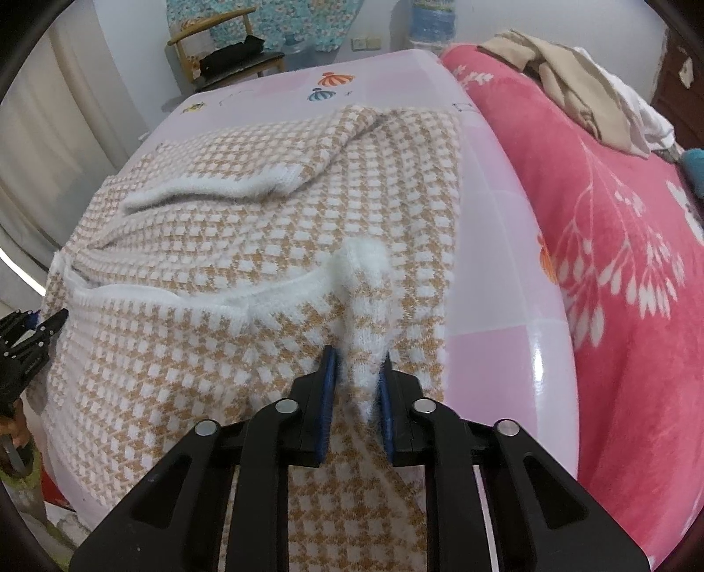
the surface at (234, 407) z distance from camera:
4 in
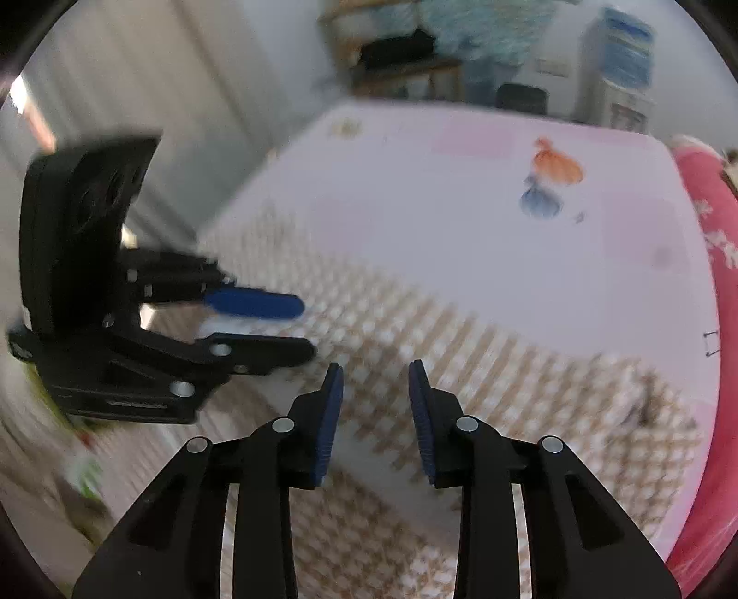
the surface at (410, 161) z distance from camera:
11 in
